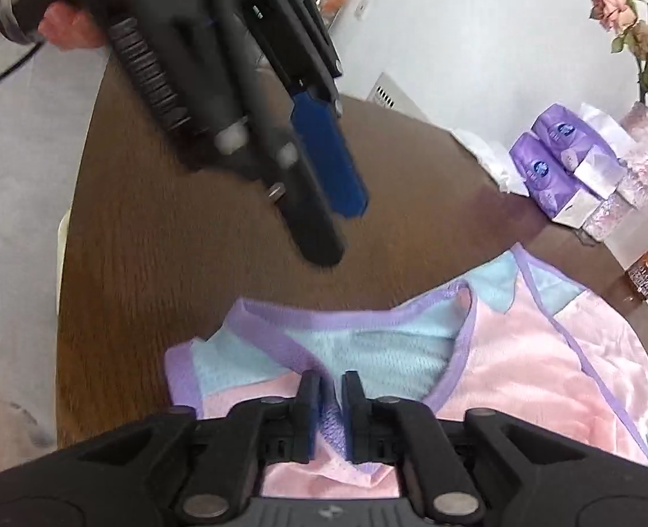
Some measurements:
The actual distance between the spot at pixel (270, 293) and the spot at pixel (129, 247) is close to 3.2 inches.
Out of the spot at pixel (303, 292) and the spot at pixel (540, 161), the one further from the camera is the spot at pixel (540, 161).
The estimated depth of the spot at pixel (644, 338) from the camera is 18.2 inches.
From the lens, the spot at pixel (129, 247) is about 8.4 inches away.
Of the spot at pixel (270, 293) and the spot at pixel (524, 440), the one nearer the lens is the spot at pixel (524, 440).
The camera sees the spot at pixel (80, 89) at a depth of 58.7 inches.
